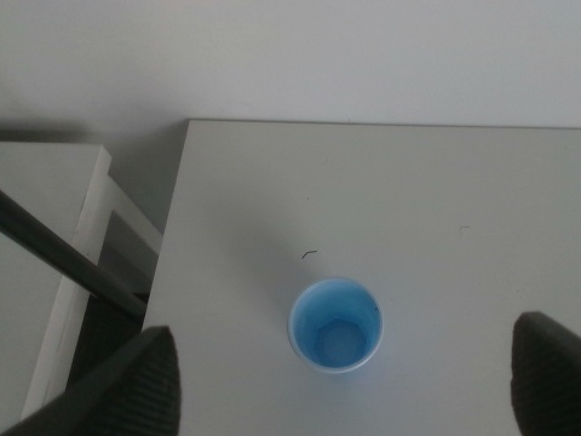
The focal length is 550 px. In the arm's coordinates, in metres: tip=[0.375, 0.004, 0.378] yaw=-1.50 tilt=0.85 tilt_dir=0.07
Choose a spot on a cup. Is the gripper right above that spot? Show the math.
Cup: at (335, 326)
Spot straight below the gripper: below the picture
Error right in the picture ≈ -0.008 m
Error up in the picture ≈ 0.115 m
Picture right, in the arm's axes = (cos(yaw), sin(yaw)) = (cos(-1.50), sin(-1.50)) = (0.071, -0.997)
Picture up, in the arm's axes = (-sin(yaw), cos(yaw)) = (0.997, 0.071)
Move = error right × picture right + error up × picture up = -0.008 × (0.071, -0.997) + 0.115 × (0.997, 0.071) = (0.114, 0.016) m
Goal = tip + move = (0.375, 0.004) + (0.114, 0.016) = (0.489, 0.020) m
Distance to move = √(0.114² + 0.016²) = 0.115 m
Lined up (within 0.02 m)? 0.115 ≥ 0.02, so no
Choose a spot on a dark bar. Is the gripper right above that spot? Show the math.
Dark bar: at (29, 236)
Spot straight below the gripper: below the picture
Error right in the picture ≈ -0.194 m
Error up in the picture ≈ 0.127 m
Picture right, in the arm's axes = (cos(yaw), sin(yaw)) = (cos(-1.50), sin(-1.50)) = (0.071, -0.997)
Picture up, in the arm's axes = (-sin(yaw), cos(yaw)) = (0.997, 0.071)
Move = error right × picture right + error up × picture up = -0.194 × (0.071, -0.997) + 0.127 × (0.997, 0.071) = (0.113, 0.202) m
Goal = tip + move = (0.375, 0.004) + (0.113, 0.202) = (0.488, 0.206) m
Distance to move = √(0.113² + 0.202²) = 0.231 m
Lined up (within 0.02 m)? 0.231 ≥ 0.02, so no
